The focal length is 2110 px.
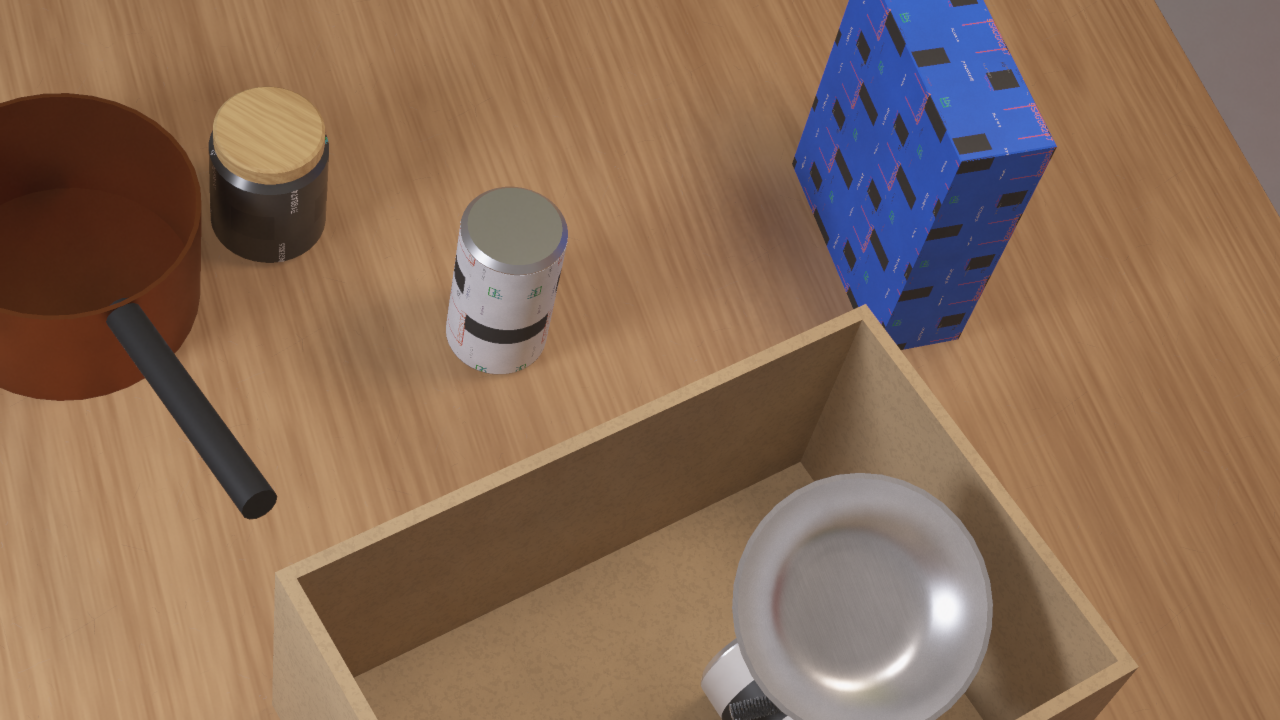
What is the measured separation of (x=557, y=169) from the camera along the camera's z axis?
146.9 centimetres

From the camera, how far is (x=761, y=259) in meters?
1.45

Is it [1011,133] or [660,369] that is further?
[660,369]

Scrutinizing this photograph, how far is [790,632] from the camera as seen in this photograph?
3.838 feet

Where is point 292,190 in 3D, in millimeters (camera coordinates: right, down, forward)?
(-218, -106, 1325)

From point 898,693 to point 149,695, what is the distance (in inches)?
16.86

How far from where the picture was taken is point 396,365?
1.36 m

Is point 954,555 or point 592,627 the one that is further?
point 592,627

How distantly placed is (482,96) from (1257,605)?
62.9cm

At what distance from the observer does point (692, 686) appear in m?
1.27

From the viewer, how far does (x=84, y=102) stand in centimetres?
132.3

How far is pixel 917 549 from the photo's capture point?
1.18 meters

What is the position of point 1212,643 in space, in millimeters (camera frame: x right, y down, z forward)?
(364, 180, 1345)

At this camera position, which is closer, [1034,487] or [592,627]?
[592,627]

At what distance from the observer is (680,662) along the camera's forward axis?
1.28 m

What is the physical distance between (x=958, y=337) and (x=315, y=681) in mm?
545

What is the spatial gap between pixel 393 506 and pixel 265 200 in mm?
209
